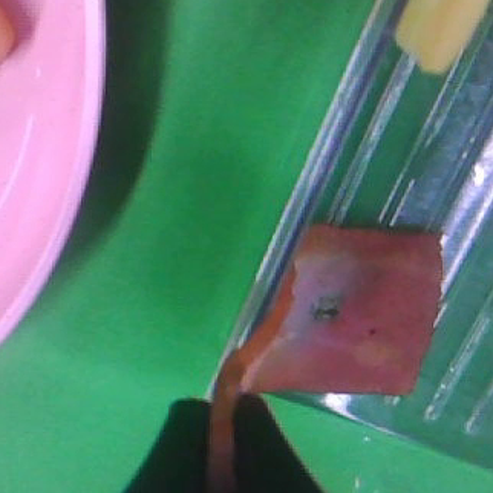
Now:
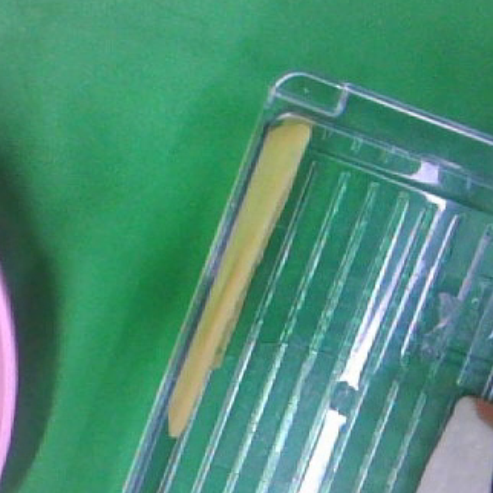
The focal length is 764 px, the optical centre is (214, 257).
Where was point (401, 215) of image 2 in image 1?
out of view
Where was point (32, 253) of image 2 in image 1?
out of view
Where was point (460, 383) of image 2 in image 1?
out of view
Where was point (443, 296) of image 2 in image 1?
out of view
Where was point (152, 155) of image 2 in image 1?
out of view
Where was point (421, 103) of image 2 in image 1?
out of view
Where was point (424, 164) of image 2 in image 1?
out of view
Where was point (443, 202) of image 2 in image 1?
out of view
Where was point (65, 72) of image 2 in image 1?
out of view
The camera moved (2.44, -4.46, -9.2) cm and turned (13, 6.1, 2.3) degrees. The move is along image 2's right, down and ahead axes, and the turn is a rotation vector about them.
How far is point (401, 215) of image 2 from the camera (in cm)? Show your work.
Match in image 1: out of view, so can't triangulate
Depth ≈ 25.9 cm
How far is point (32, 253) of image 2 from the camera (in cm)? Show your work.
Match in image 1: out of view, so can't triangulate
Depth ≈ 25.9 cm
